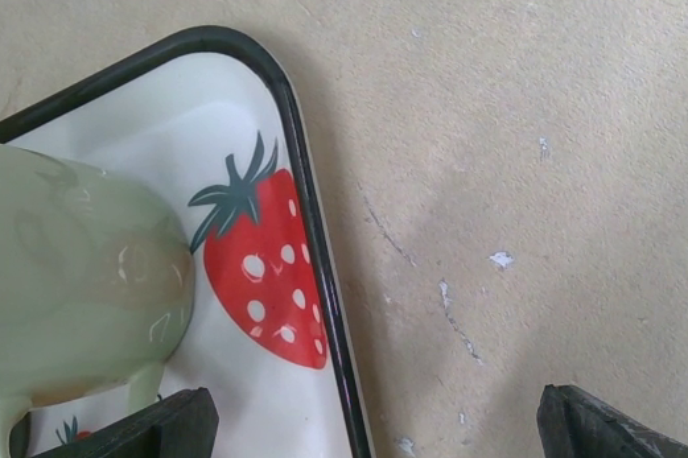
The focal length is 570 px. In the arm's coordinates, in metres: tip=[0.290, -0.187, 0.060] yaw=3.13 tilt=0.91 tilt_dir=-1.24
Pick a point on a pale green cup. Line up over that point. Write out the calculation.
Pale green cup: at (16, 269)
Spot straight below the gripper: (436, 381)
Offset right in the image ~ -0.087 m
Offset up in the image ~ 0.033 m
Image right, in the arm's axes = (cos(yaw), sin(yaw)) = (cos(3.13), sin(3.13)) = (-1.000, 0.012)
Image up, in the arm's axes = (-sin(yaw), cos(yaw)) = (-0.012, -1.000)
Move = offset right * image right + offset up * image up = -0.087 * (-1.000, 0.012) + 0.033 * (-0.012, -1.000) = (0.087, -0.034) m
New position = tip + move = (0.290, -0.187) + (0.087, -0.034) = (0.377, -0.221) m
Length of the move = sqrt(0.087**2 + (-0.034)**2) = 0.093 m
Lined up to begin with (within 0.02 m)? 0.093 >= 0.02, so no
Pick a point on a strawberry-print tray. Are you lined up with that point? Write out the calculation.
Strawberry-print tray: at (180, 120)
Spot straight below the gripper: (436, 381)
Offset right in the image ~ -0.100 m
Offset up in the image ~ 0.096 m
Image right, in the arm's axes = (cos(yaw), sin(yaw)) = (cos(3.13), sin(3.13)) = (-1.000, 0.012)
Image up, in the arm's axes = (-sin(yaw), cos(yaw)) = (-0.012, -1.000)
Move = offset right * image right + offset up * image up = -0.100 * (-1.000, 0.012) + 0.096 * (-0.012, -1.000) = (0.099, -0.097) m
New position = tip + move = (0.290, -0.187) + (0.099, -0.097) = (0.389, -0.284) m
Length of the move = sqrt(0.099**2 + (-0.097)**2) = 0.139 m
Lined up (within 0.02 m)? 0.139 >= 0.02, so no
